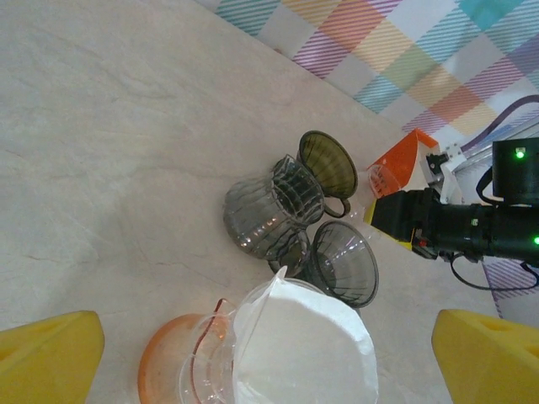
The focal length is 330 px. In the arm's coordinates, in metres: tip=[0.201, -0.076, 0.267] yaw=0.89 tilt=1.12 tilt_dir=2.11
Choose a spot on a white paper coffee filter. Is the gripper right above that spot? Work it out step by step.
White paper coffee filter: at (304, 349)
Going straight down, the gripper lands at: (88, 379)
Gap right in the image ≈ 0.108 m
Gap up in the image ≈ 0.014 m
Image right, in the arm's axes = (cos(yaw), sin(yaw)) = (cos(0.89), sin(0.89)) = (0.629, 0.777)
Image up, in the arm's axes = (-sin(yaw), cos(yaw)) = (-0.777, 0.629)
Move = gap right · image right + gap up · image up = 0.108 · (0.629, 0.777) + 0.014 · (-0.777, 0.629) = (0.057, 0.093) m
New position = tip + move = (0.201, -0.076) + (0.057, 0.093) = (0.258, 0.017) m
Length of the move = √(0.057² + 0.093²) = 0.109 m
Lined up (within 0.02 m)? 0.109 ≥ 0.02, so no
